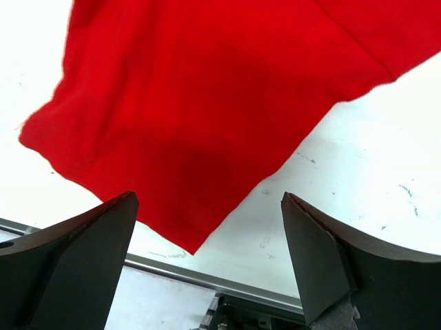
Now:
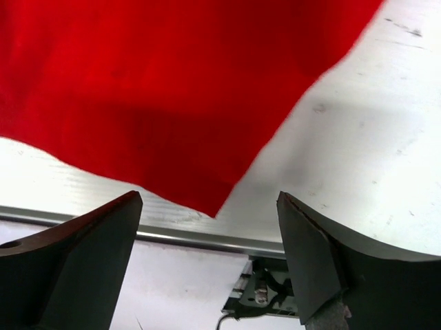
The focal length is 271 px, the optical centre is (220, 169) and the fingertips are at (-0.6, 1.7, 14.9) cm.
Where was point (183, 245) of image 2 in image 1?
[168, 276]
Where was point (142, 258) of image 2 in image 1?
[134, 284]
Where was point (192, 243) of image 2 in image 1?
[175, 276]
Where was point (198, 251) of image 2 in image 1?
[179, 283]
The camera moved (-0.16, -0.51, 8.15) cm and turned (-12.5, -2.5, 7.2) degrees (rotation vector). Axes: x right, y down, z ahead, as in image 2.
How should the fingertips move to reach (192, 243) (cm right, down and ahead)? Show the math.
Same point in image 1: (175, 276)
Lens distortion: small
Without the rotation = (175, 276) rotated by (12.5, 2.5, -7.2) degrees = (199, 216)
Shift in y = 216 - 243 = -27 px
Pixels from centre = 216 - 169 = 47 px
Depth = (focal length * move down - pixels from centre * move ahead) / shift = (271 * (-0.51) - 47 * 8.15) / (-27) = (-138.21 - 383.05) / (-27) = -521.26 / (-27) = 19.3 cm
Right of the camera = (x - centre x) * depth / focal length = (192 - 220) * 19.3 / 271 = -2.0 cm
Down from the camera = (y - centre y) * depth / focal length = (243 - 169) * 19.3 / 271 = 5.3 cm
Offset = (right, down, depth) - fingertips = (-2.0, 5.3, 19.3) - (-0.6, 1.7, 14.9) = (-1.4, 3.6, 4.4) cm
Would closing now pinch that exact spot? no
